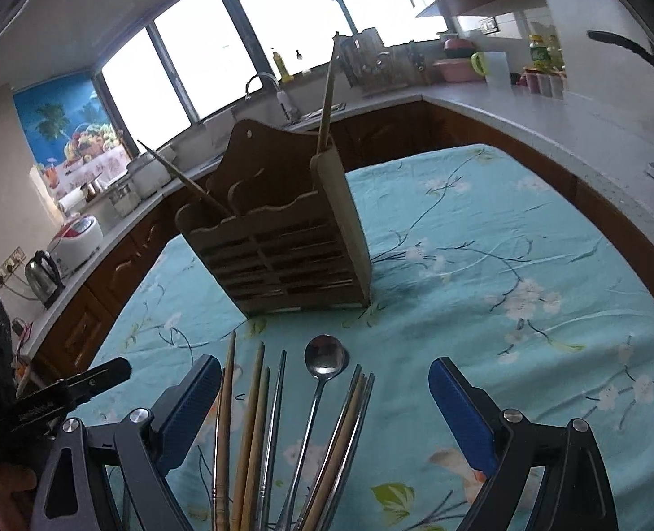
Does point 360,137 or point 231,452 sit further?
point 360,137

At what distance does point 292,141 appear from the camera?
0.225m

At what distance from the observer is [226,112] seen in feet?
5.029

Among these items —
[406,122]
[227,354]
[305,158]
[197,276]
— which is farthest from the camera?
[406,122]

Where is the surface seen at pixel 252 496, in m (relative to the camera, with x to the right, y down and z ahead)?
(-0.052, 0.159, 0.136)

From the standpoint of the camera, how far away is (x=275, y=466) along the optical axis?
6.09 inches

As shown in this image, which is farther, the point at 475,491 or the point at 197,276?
the point at 197,276

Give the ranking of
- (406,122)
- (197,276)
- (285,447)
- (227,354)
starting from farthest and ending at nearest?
(406,122)
(197,276)
(227,354)
(285,447)

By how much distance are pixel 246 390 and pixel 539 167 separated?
0.520 metres

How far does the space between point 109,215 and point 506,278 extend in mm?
2078

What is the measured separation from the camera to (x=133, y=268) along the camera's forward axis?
3.567ft

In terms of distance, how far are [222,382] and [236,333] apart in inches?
2.49

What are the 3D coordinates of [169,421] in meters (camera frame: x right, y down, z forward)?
(-0.048, 0.047, 0.064)

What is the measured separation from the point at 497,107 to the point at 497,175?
32.9 centimetres

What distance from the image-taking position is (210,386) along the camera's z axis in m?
0.095

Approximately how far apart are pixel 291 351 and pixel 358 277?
0.289 feet

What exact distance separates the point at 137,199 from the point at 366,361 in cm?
195.5

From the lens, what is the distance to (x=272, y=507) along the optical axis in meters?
0.129

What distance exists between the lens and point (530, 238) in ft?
0.760

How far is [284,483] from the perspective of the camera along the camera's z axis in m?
0.143

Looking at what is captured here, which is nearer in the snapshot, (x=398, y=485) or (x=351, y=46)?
(x=398, y=485)

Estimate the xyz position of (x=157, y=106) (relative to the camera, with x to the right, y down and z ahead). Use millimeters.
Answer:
(-1339, -1302, 1634)

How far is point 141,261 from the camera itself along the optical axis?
1.140 m
